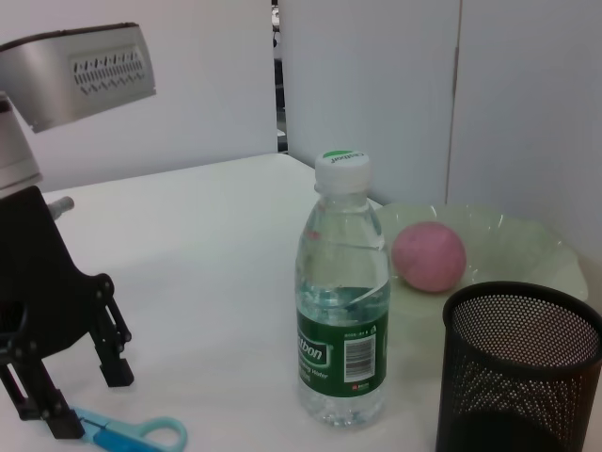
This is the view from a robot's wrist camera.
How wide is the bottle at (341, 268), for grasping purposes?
I'd say 5.7 centimetres.

